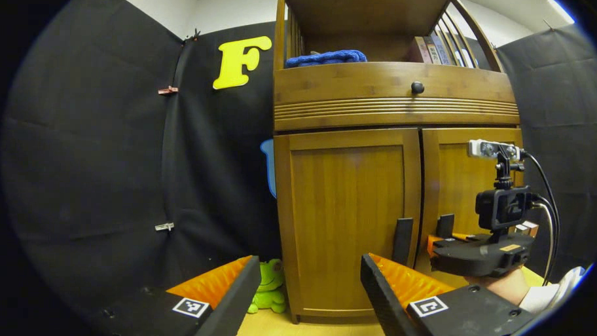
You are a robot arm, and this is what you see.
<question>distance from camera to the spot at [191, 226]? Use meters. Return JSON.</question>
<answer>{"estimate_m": 0.86}</answer>
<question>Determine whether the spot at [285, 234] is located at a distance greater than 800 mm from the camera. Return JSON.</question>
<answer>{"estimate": false}</answer>
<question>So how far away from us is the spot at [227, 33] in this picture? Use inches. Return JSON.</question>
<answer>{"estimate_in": 34}</answer>
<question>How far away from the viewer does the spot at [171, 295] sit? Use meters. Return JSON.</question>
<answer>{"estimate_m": 0.07}</answer>
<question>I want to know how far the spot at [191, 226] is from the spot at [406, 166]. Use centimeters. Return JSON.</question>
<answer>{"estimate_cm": 93}</answer>
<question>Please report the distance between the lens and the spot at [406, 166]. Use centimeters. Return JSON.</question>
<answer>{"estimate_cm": 35}</answer>
